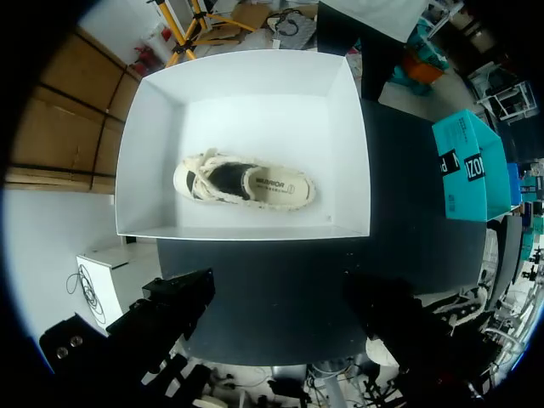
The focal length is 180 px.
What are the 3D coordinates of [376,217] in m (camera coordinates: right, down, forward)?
(0.210, 0.014, 0.350)

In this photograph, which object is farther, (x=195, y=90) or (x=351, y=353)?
(x=351, y=353)

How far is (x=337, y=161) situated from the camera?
0.315m

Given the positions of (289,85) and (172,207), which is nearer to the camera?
(289,85)

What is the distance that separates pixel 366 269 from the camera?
0.350 metres

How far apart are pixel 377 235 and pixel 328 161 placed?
7.61 inches

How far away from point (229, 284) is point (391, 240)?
370 millimetres

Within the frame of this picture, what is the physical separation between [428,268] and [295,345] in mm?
419

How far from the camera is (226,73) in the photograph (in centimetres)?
25.9

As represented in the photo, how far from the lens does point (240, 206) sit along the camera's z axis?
340 millimetres

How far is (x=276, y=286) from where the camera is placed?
13.54 inches

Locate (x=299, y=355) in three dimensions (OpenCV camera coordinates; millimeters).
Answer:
(50, 374, 348)

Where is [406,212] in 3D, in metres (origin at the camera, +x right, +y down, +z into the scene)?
(0.303, 0.003, 0.353)

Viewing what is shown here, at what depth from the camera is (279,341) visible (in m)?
0.346

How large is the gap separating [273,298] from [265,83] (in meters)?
0.449

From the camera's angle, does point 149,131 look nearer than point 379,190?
Yes

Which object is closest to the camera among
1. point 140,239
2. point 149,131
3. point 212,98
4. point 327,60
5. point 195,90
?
point 327,60

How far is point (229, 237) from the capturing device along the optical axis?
0.223 m

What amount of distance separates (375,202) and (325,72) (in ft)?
0.945

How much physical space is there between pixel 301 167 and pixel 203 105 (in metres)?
0.269

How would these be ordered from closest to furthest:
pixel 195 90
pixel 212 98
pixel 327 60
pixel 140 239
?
pixel 327 60, pixel 195 90, pixel 212 98, pixel 140 239

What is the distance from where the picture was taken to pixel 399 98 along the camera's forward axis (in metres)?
1.115

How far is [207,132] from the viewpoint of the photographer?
0.336 metres
